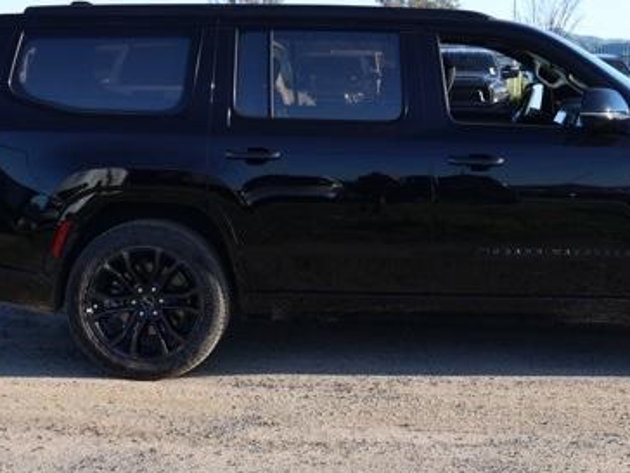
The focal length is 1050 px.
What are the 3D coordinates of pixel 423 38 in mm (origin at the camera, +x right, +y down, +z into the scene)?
(590, -1079, 5652)

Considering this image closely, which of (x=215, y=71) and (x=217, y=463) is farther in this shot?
(x=215, y=71)

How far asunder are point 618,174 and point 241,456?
95.6 inches

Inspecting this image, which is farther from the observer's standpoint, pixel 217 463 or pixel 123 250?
pixel 123 250

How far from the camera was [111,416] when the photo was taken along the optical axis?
205 inches

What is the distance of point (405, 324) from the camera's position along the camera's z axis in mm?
6742

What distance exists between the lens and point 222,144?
18.3 feet

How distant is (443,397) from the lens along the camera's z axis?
534cm

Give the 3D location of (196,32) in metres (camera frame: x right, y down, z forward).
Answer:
(-0.65, -1.12, 5.73)

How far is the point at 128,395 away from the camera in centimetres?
552

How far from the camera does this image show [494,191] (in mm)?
5461

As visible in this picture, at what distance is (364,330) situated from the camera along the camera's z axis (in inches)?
263

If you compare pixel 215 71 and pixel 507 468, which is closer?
pixel 507 468

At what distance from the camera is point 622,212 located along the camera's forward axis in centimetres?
543

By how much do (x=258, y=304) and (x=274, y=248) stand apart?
0.33m

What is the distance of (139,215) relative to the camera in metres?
5.80

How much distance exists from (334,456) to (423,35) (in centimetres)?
235

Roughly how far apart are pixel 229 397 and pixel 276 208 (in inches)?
39.4

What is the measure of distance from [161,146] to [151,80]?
0.41 m

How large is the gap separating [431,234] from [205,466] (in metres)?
1.76

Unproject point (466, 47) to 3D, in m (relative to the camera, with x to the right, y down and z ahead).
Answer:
(0.85, -1.06, 5.77)
